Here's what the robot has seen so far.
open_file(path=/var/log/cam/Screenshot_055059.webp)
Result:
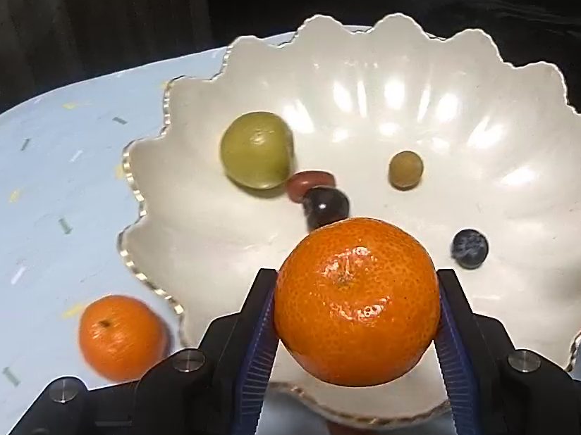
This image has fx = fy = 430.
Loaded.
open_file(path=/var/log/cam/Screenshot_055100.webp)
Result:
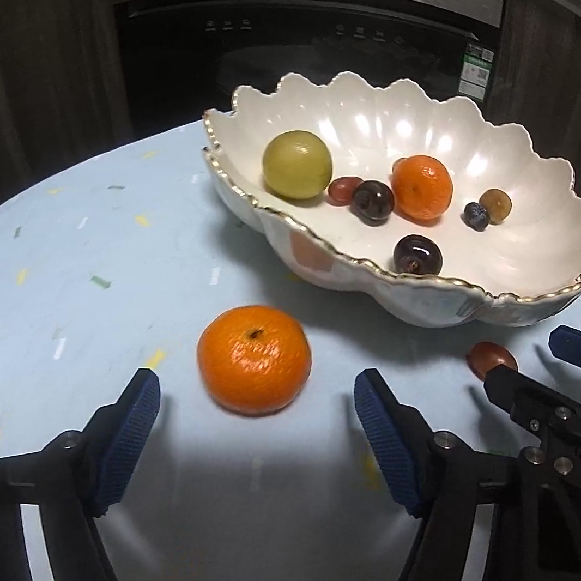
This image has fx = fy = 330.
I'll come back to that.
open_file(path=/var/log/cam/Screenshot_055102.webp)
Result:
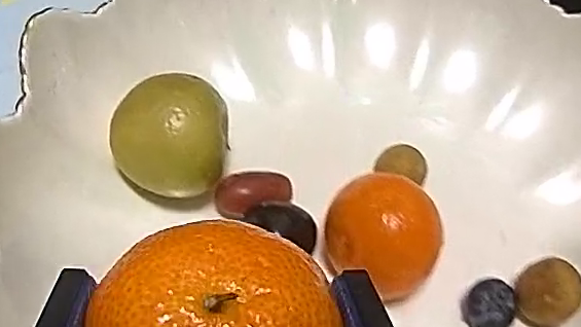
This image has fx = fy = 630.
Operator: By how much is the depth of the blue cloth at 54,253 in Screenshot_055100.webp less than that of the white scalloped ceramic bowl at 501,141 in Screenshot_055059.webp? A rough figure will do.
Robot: 3 inches
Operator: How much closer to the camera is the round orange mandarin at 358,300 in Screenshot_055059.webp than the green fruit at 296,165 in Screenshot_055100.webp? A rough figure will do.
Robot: 4 inches
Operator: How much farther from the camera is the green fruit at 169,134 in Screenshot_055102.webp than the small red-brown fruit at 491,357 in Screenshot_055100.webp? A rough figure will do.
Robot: 4 inches
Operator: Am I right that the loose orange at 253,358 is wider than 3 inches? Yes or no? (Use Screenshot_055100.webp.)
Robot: no
